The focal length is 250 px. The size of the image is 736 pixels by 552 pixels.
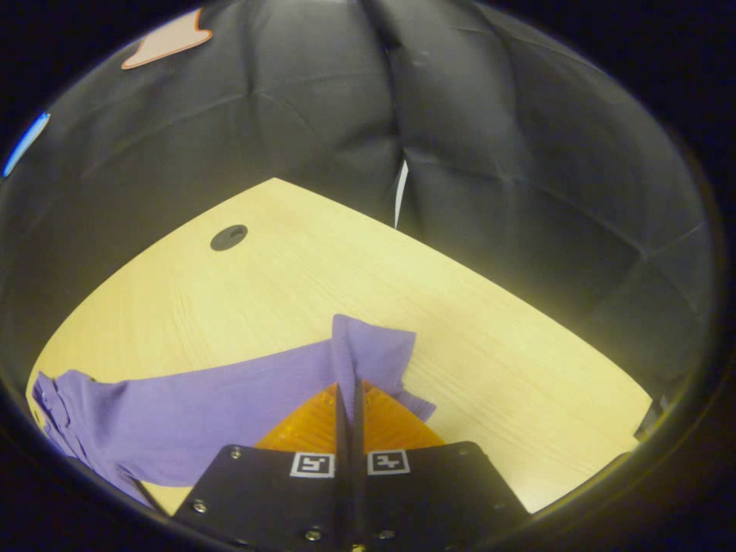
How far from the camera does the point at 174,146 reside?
0.259 metres

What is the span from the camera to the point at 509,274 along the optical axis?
46.4 cm

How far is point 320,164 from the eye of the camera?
0.455 metres

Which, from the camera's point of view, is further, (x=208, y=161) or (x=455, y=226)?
(x=455, y=226)

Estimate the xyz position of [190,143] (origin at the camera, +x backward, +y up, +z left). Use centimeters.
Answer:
(-27.8, 26.3, 29.5)

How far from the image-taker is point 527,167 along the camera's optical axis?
331mm

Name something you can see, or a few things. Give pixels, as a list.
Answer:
- table (469, 322)

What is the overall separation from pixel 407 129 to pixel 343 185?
0.663ft

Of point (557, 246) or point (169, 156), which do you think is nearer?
point (169, 156)

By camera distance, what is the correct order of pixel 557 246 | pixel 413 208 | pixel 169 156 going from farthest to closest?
pixel 413 208
pixel 557 246
pixel 169 156

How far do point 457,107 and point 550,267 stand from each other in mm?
389

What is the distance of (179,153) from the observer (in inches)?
10.76

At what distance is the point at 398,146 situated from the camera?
1.606 ft

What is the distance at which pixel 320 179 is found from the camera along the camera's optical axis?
18.83 inches

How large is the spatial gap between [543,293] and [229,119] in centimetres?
71.8

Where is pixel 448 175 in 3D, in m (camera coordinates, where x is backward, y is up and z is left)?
(-0.443, 0.229, -0.166)

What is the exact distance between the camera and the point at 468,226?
0.478m

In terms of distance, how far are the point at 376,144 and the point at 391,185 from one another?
0.417 ft
